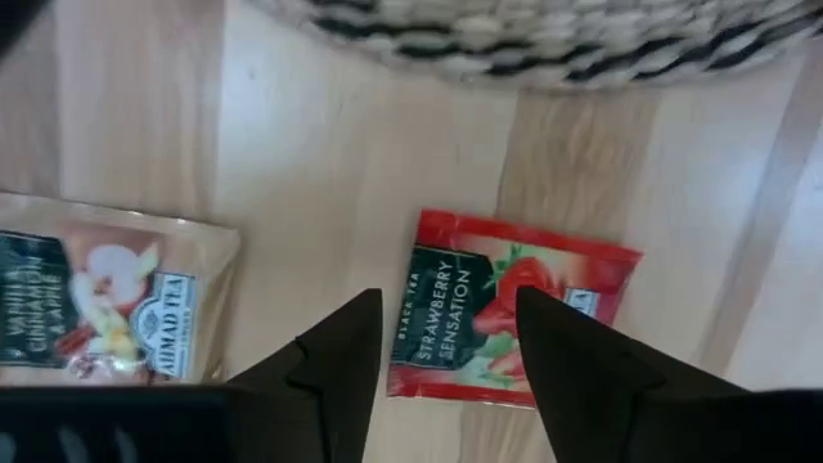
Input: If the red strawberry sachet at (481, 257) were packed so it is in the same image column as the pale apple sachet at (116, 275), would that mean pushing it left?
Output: yes
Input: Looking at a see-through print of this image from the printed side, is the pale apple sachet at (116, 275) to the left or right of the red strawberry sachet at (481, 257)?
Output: left
